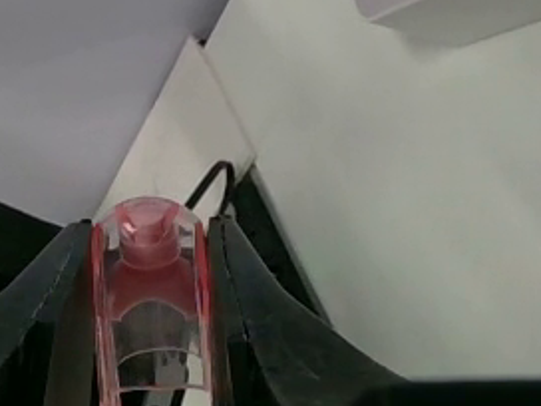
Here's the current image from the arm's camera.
The spot at pixel (x=289, y=203) and the spot at pixel (x=233, y=198): distance (centimeters)?

From the spot at pixel (x=289, y=203) to the spot at pixel (x=233, y=198) it is 6.9 centimeters.

How far away does the spot at pixel (x=233, y=198) sit from the point where this was shot (centimeters)?

The depth of the spot at pixel (x=233, y=198) is 64.2 centimeters.

From where this photo was taken, how far away is the spot at pixel (x=454, y=198) (centimeters)?

The camera sees the spot at pixel (x=454, y=198) at a depth of 46.0 centimeters.

If I'm looking through this camera, how far away is the spot at pixel (x=36, y=28) (centimeters)?

The estimated depth of the spot at pixel (x=36, y=28) from the camera is 69.3 centimeters.

From this vantage point, how far off is the spot at pixel (x=466, y=261) (centimeters)?

From where the picture was taken, the spot at pixel (x=466, y=261) is about 44.9 centimeters away.

What depth would a depth sensor at the camera report for the spot at pixel (x=305, y=40) (centimeters)?

The distance from the camera to the spot at pixel (x=305, y=40) is 59.6 centimeters.

